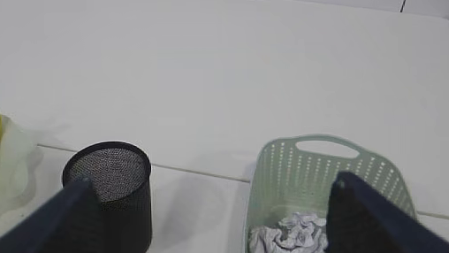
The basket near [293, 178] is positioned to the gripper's right.
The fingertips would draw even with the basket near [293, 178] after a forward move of 32.1 cm.
